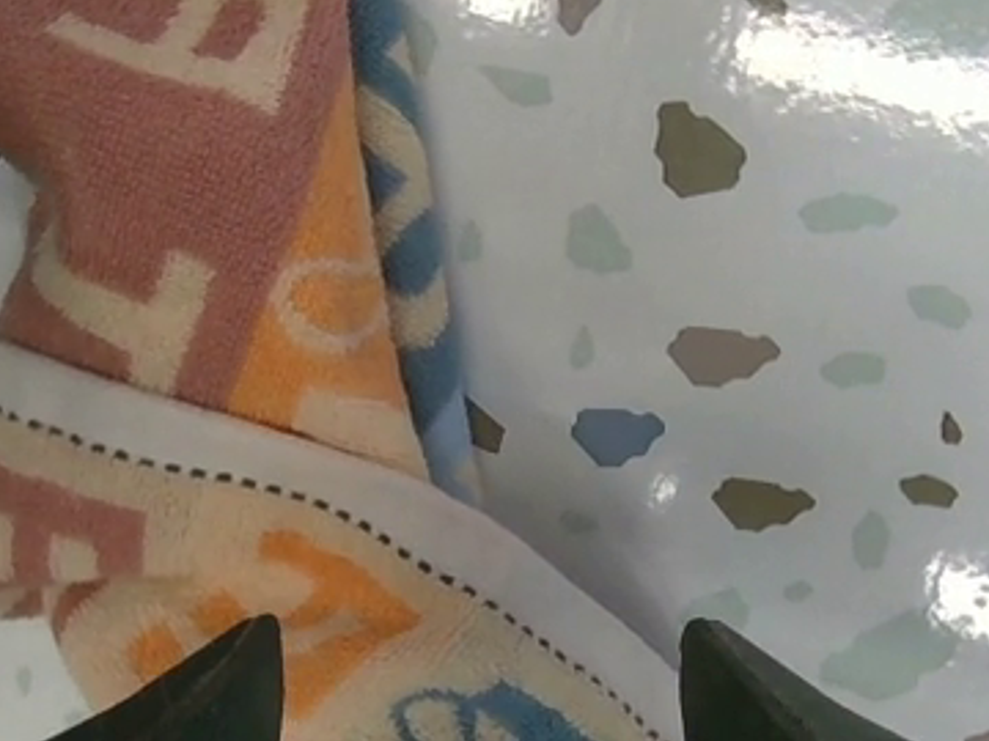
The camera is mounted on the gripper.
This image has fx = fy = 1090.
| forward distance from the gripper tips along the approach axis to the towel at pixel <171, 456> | 0.053 meters |
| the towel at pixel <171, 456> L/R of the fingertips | left |
